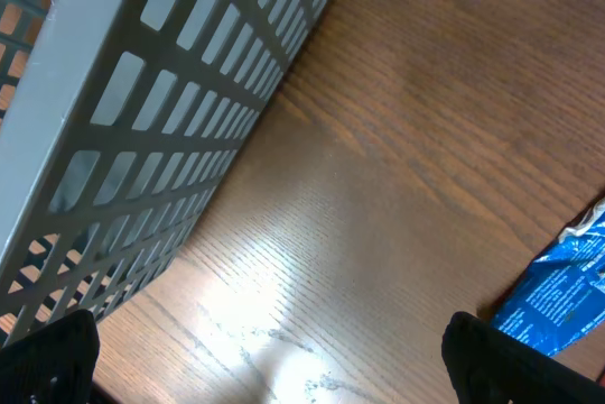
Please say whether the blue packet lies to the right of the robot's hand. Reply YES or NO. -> YES
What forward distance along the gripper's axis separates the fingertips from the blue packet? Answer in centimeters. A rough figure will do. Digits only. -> 14
